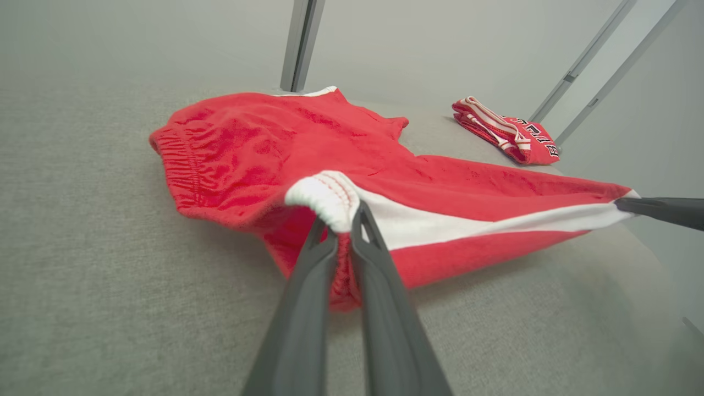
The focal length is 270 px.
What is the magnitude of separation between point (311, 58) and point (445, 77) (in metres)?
0.45

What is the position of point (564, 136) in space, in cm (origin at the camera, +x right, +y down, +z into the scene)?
(87.6, -21.6, 108.4)

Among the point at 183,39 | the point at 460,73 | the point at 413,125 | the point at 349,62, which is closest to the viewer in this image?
the point at 413,125

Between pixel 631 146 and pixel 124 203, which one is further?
pixel 631 146

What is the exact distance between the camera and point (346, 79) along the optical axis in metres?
0.74

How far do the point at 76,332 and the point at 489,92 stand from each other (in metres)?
1.14

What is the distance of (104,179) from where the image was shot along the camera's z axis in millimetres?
186

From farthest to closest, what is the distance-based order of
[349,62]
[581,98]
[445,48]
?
[581,98] > [445,48] > [349,62]

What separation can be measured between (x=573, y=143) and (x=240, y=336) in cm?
134.6

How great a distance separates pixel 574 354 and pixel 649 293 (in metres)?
0.22

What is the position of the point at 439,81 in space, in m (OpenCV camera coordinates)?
(0.282, -0.344, 0.861)

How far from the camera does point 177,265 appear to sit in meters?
0.16

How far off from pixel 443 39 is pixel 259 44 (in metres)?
0.51

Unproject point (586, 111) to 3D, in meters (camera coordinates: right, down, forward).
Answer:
(0.907, -0.298, 1.008)

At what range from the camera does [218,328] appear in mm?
144

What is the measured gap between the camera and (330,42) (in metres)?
0.66

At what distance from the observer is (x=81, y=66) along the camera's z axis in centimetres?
49.6

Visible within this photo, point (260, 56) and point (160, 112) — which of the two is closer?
point (160, 112)

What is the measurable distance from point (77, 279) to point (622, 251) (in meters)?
0.58

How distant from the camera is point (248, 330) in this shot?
0.15 meters

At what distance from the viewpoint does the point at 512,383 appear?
0.18 meters

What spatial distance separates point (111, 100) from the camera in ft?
0.85

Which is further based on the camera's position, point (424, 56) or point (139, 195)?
point (424, 56)
